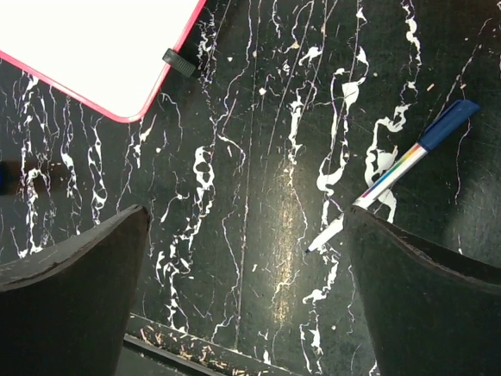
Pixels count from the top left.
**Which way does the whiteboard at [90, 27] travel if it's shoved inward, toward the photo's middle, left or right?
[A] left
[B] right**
B

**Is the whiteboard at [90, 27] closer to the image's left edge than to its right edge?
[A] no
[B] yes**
B

